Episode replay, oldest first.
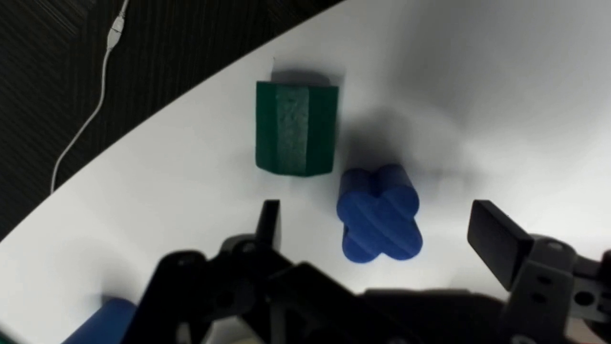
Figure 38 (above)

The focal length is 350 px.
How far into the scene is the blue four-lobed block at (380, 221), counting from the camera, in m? 0.160 m
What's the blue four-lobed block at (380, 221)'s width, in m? 0.036 m
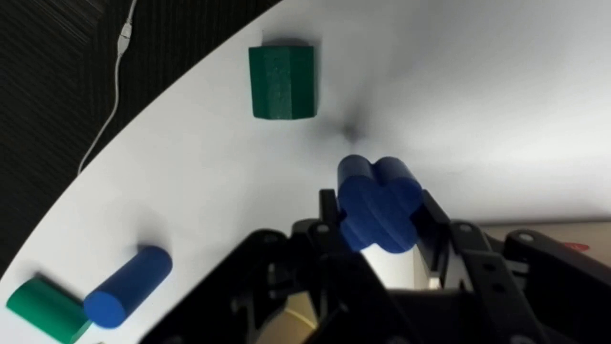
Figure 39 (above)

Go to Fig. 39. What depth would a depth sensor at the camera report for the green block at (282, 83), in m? 0.184 m
